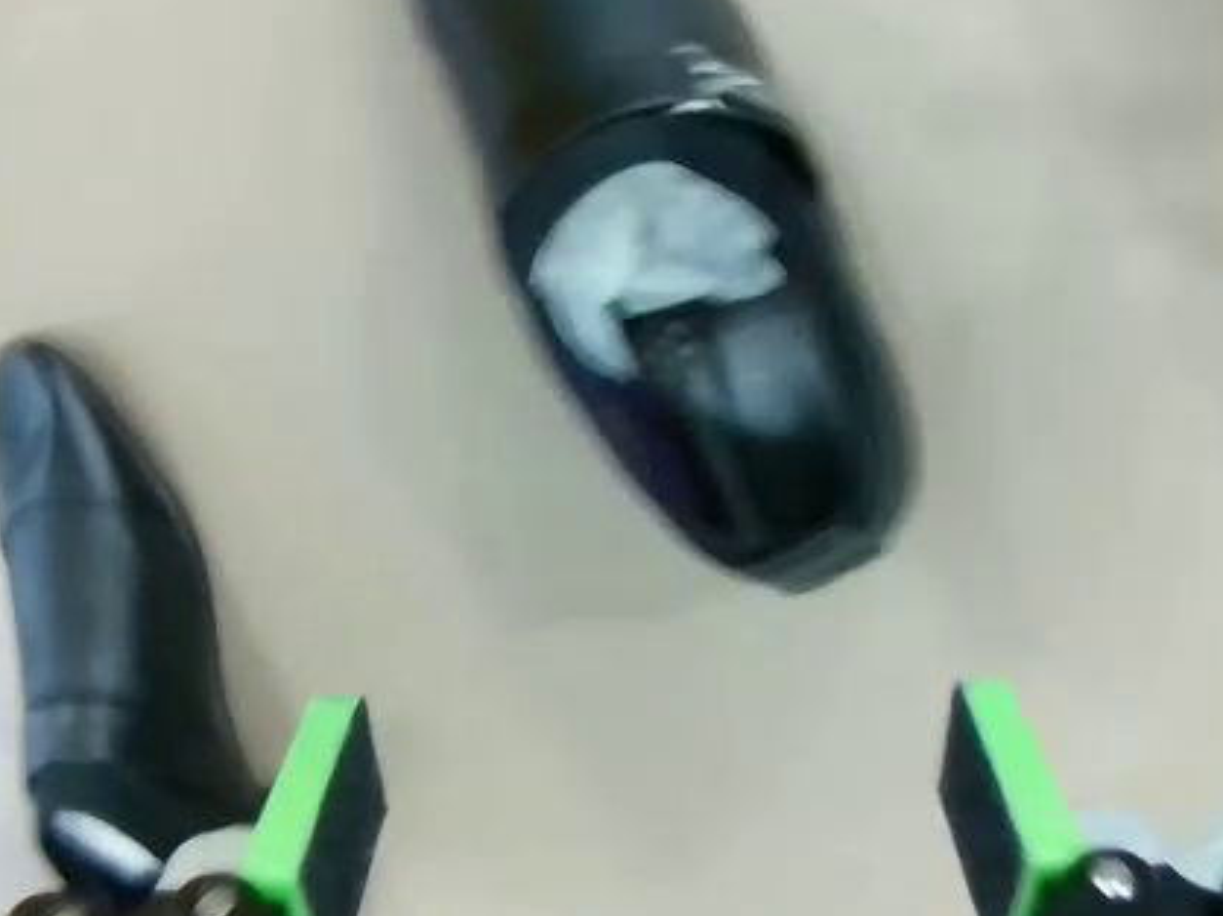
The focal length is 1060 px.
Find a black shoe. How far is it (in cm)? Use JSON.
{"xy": [683, 273], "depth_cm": 29.4}
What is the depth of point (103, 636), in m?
0.329
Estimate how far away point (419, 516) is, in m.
0.363
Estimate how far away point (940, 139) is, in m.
0.314
